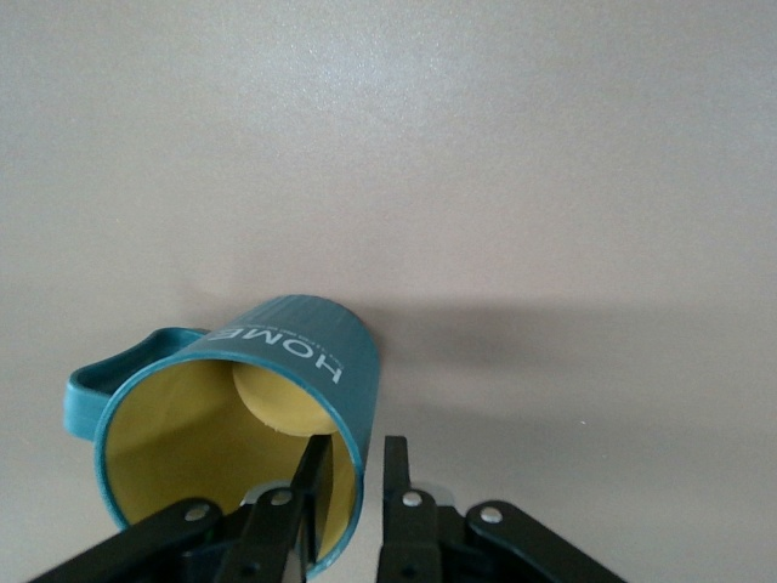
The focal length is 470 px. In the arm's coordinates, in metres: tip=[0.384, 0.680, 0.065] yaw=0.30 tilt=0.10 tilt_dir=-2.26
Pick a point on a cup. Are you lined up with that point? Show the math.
Cup: pixel (243, 413)
Going straight down, the gripper lands at: (360, 464)
Error right in the image ≈ -0.061 m
Error up in the image ≈ -0.004 m
Image right, in the arm's axes = (cos(yaw), sin(yaw)) = (cos(0.30), sin(0.30)) = (0.955, 0.296)
Image up, in the arm's axes = (-sin(yaw), cos(yaw)) = (-0.296, 0.955)
Move = error right * image right + error up * image up = -0.061 * (0.955, 0.296) + (-0.004) * (-0.296, 0.955) = (-0.057, -0.022) m
Goal = tip + move = (0.384, 0.680) + (-0.057, -0.022) = (0.327, 0.658) m
Distance to move = sqrt((-0.057)^2 + (-0.022)^2) = 0.061 m
Lined up (within 0.02 m)? 0.061 >= 0.02, so no
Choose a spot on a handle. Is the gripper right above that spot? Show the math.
Handle: pixel (115, 371)
Going straight down, the gripper lands at: (360, 464)
Error right in the image ≈ -0.095 m
Error up in the image ≈ 0.028 m
Image right, in the arm's axes = (cos(yaw), sin(yaw)) = (cos(0.30), sin(0.30)) = (0.955, 0.296)
Image up, in the arm's axes = (-sin(yaw), cos(yaw)) = (-0.296, 0.955)
Move = error right * image right + error up * image up = -0.095 * (0.955, 0.296) + 0.028 * (-0.296, 0.955) = (-0.099, -0.001) m
Goal = tip + move = (0.384, 0.680) + (-0.099, -0.001) = (0.285, 0.679) m
Distance to move = sqrt((-0.099)^2 + (-0.001)^2) = 0.099 m
Lined up (within 0.02 m)? 0.099 >= 0.02, so no
